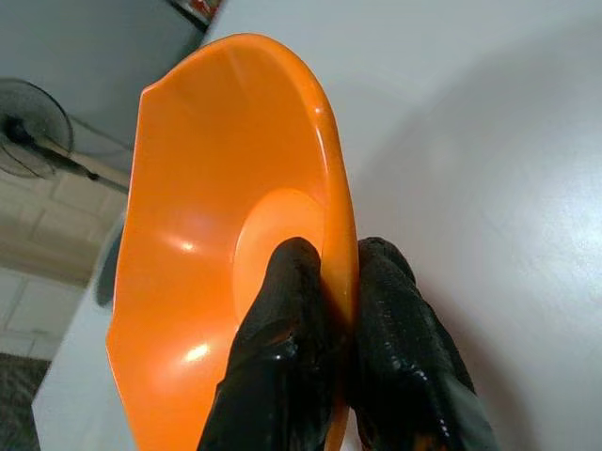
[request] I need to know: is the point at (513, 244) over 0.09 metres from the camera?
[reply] yes
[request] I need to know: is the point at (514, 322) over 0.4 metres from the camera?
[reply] no
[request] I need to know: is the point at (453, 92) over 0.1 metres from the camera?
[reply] yes
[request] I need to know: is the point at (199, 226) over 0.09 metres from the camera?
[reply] yes
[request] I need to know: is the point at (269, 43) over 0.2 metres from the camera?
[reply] no
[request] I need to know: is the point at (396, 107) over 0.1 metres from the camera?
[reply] yes
